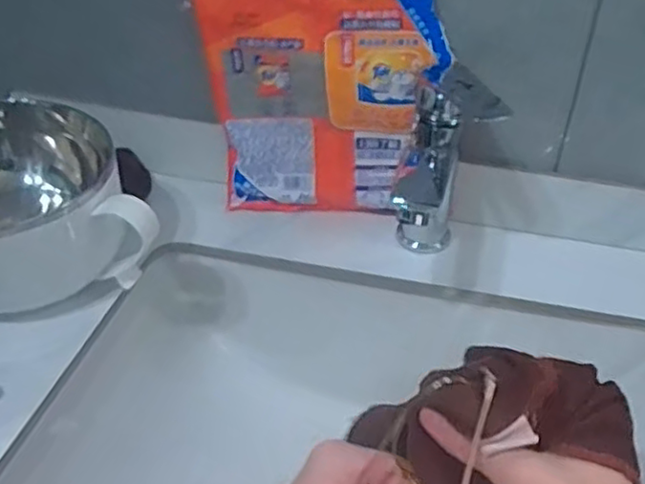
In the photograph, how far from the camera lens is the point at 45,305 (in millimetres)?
529

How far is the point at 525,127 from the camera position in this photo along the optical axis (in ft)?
1.813

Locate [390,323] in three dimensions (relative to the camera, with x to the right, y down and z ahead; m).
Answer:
(0.069, 0.083, 0.674)

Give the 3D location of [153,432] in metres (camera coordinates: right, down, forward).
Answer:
(-0.134, 0.153, 0.557)

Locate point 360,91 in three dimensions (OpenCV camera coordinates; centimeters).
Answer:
(3.2, -12.4, 55.4)

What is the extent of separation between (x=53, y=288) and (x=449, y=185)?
1.056ft

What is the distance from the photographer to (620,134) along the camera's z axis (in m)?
0.541

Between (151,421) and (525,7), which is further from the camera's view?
(151,421)

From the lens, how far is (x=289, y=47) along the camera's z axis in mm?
548

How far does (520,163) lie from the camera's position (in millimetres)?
571

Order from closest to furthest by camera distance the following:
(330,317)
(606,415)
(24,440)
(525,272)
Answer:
1. (606,415)
2. (24,440)
3. (525,272)
4. (330,317)

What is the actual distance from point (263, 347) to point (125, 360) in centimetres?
13.5

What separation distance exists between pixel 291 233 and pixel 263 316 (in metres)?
0.088

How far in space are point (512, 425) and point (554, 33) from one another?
33.9cm

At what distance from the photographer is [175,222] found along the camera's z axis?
2.027 feet

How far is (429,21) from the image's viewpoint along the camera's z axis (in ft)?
1.690

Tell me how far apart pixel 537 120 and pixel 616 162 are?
0.083 meters

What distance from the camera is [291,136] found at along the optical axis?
596mm

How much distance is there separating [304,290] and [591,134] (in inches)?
11.66

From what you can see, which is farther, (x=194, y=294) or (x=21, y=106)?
(x=194, y=294)

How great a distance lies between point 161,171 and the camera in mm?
692

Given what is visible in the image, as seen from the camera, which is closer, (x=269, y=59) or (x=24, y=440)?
(x=24, y=440)

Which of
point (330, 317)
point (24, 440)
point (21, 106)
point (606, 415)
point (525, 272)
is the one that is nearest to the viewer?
point (606, 415)
